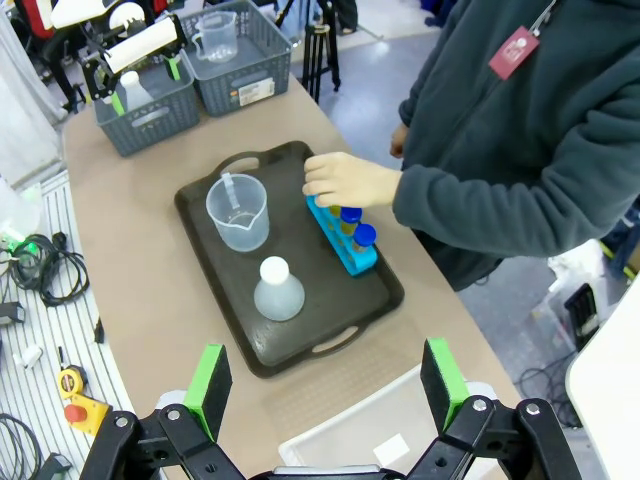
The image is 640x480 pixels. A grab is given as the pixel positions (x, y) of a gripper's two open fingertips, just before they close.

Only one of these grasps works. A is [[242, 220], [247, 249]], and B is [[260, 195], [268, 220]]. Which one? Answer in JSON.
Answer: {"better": "A", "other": "blocked"}

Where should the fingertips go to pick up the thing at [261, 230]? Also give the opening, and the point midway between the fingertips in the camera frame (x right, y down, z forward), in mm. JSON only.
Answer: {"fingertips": [[217, 236], [271, 221]], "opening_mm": 90, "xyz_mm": [-120, -29, 564]}

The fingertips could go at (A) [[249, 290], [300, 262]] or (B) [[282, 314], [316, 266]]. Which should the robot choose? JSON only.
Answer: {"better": "A", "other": "misses"}

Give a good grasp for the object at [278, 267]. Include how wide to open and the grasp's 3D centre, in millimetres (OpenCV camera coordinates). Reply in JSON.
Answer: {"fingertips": [[255, 280], [296, 272]], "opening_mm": 58, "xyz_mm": [-63, 42, 503]}

